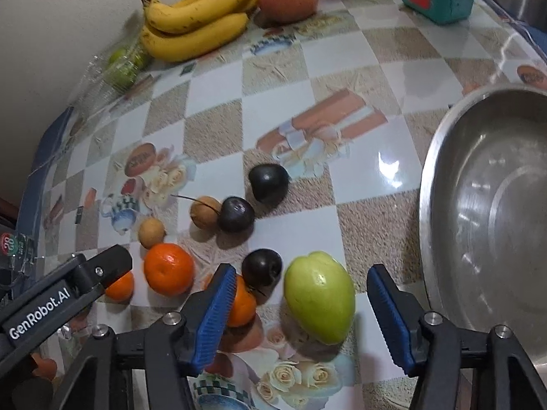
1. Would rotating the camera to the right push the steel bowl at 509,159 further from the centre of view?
no
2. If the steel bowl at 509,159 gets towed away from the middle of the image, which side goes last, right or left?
left
